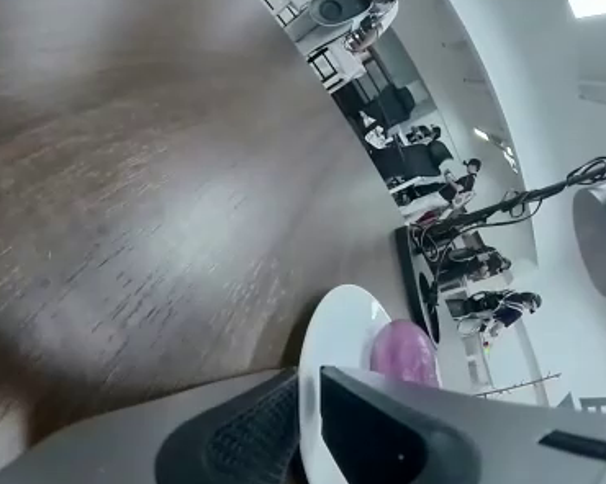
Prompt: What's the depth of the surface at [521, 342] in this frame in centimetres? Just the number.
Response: 306.0

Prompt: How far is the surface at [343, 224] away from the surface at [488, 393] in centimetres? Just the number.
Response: 434.8

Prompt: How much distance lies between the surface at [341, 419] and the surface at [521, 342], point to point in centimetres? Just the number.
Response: 488.8

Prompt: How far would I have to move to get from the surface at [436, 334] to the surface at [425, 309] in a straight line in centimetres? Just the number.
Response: 7.9

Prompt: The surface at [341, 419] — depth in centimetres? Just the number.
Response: 8.3

